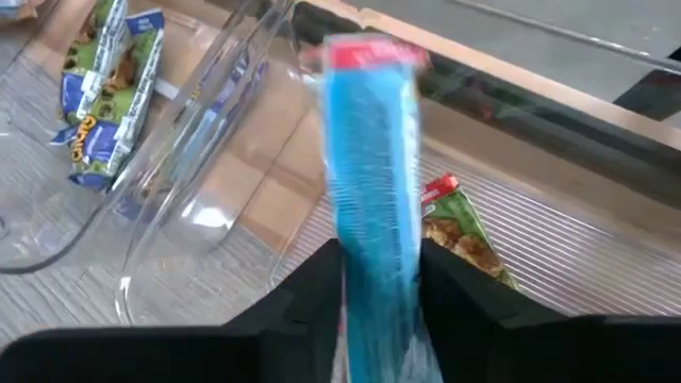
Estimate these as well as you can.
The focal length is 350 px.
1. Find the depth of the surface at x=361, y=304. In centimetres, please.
The camera is 9.1 cm from the surface at x=361, y=304.
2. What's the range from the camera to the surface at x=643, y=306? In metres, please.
Estimated at 0.178 m.
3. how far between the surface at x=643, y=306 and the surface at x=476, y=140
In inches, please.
About 4.9 in, straight-line.
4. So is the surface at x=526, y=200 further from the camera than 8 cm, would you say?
Yes
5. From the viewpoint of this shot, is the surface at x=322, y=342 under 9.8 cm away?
Yes
